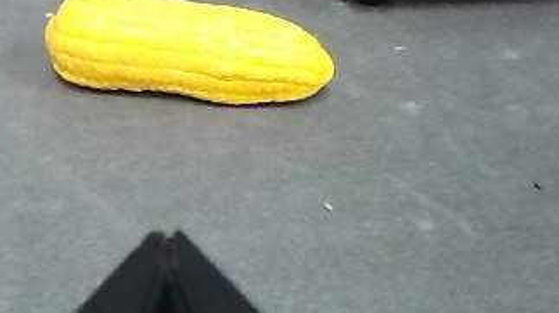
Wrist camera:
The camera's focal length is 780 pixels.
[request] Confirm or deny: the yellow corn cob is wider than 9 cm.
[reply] no
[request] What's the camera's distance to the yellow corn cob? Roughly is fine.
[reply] approximately 36 cm
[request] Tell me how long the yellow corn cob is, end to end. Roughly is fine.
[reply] approximately 13 cm
